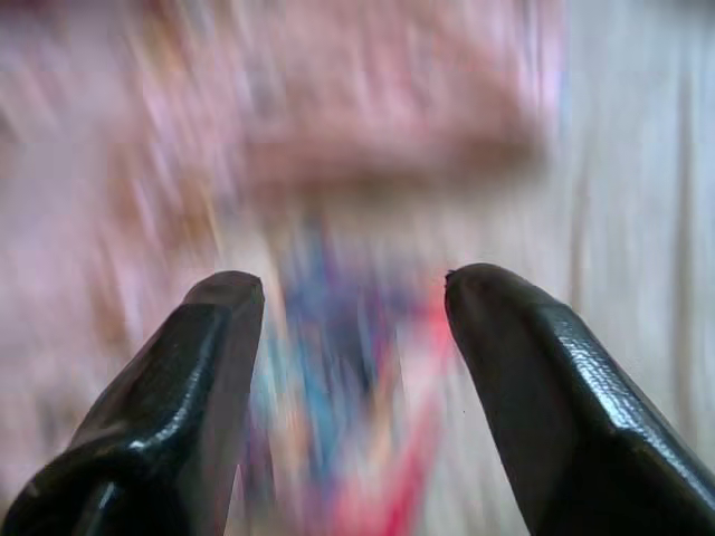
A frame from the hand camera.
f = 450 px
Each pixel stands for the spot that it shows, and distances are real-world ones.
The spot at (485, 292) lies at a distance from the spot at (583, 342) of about 24 mm.
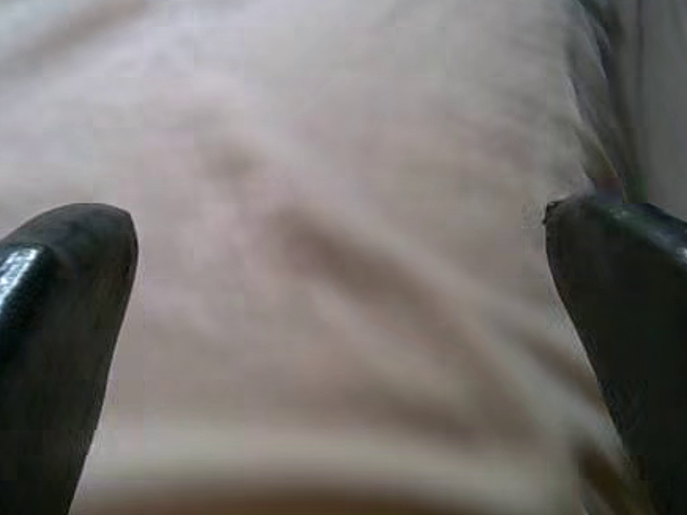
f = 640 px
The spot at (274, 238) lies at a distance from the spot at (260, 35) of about 173 mm.
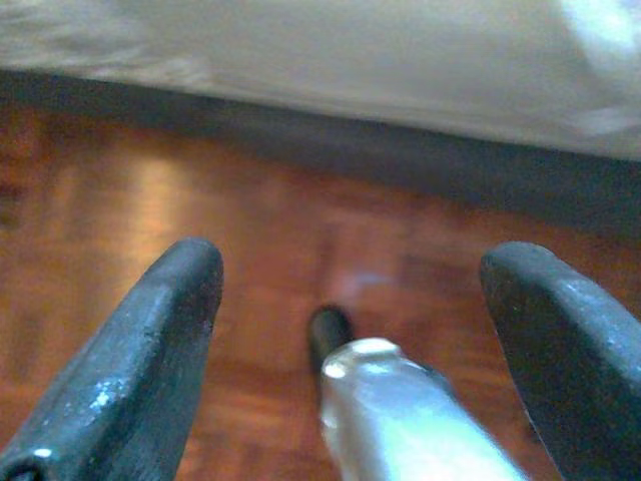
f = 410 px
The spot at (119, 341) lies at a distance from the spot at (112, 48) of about 375 mm.
